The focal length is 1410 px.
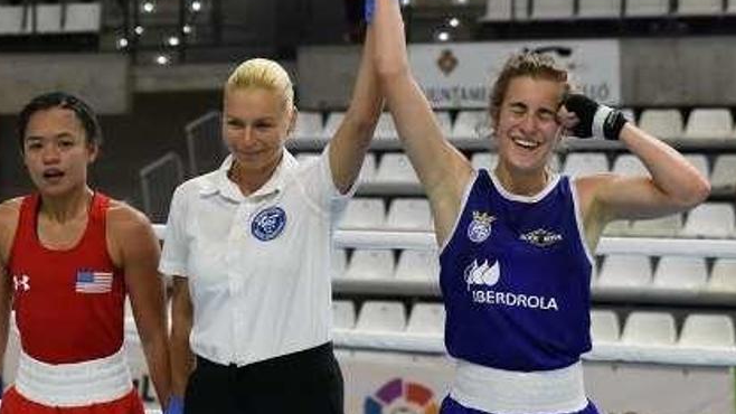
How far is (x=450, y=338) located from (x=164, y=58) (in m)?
9.39

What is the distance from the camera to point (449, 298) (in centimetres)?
285

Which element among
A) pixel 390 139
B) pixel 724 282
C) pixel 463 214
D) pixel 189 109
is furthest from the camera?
pixel 189 109

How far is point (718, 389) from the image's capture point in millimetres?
6396

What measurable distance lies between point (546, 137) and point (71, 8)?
10.1 m

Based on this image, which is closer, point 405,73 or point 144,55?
point 405,73

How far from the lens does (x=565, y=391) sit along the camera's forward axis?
9.26 feet

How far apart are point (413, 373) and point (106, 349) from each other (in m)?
3.92

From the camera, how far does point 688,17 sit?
10.4 metres

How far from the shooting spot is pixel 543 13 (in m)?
10.8

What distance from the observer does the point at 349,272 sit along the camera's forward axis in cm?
926

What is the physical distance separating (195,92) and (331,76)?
197cm

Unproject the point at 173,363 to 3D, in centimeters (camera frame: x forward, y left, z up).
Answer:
(317, 44, -35)

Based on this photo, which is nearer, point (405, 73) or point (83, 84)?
point (405, 73)

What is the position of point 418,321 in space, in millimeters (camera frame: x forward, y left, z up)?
(8075, -291, -657)

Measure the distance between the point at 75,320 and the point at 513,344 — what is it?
1006 millimetres

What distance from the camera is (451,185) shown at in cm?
289

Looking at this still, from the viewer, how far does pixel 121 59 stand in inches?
454

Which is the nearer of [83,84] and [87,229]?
[87,229]

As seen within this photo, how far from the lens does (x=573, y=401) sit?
2.83 metres

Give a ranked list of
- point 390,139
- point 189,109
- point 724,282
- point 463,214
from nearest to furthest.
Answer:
point 463,214
point 724,282
point 390,139
point 189,109

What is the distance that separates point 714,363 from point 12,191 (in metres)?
11.1

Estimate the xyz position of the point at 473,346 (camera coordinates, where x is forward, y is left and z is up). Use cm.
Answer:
(281, -21, -28)
